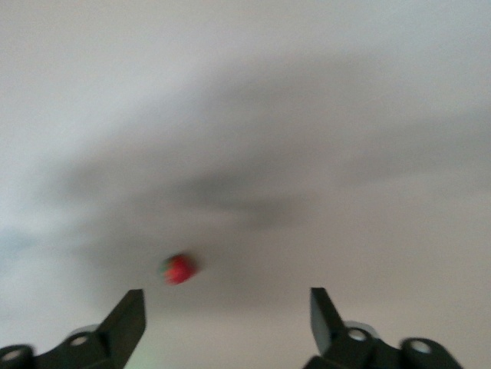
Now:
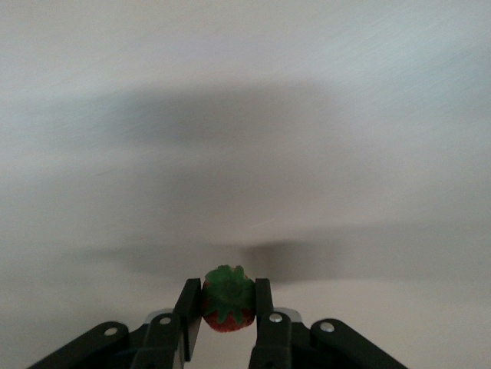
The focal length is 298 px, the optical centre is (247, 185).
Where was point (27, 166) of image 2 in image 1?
[185, 100]
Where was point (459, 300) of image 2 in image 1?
out of view
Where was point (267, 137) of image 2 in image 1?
[369, 25]
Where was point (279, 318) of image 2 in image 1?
on the gripper
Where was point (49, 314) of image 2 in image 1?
[212, 214]
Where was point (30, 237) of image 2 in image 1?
[193, 155]
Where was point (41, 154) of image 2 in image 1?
[194, 88]
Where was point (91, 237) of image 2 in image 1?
[237, 146]
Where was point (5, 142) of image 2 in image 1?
[169, 86]
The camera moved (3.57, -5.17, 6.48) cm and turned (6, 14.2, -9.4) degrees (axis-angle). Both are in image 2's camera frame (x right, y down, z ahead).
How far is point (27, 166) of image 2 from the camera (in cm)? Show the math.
Match in image 1: (185, 100)
Lens distortion: small
With the camera's turn undone = (185, 100) rotated by (-6, -14.2, 9.4) degrees = (119, 112)
Shift in x = 119 − 27 = 92 px
Pixels from centre = 119 − 247 = -128 px
Depth = (focal length × move right − pixels from centre × move ahead) ÷ shift = (298 × 3.57 − (-128) × 6.48) ÷ 92 = (1063.86 − (-829.44)) ÷ 92 = 1893.3 ÷ 92 = 20.6 cm
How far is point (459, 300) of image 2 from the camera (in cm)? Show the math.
Match in image 1: out of view, so can't triangulate
Depth ≈ 18.7 cm
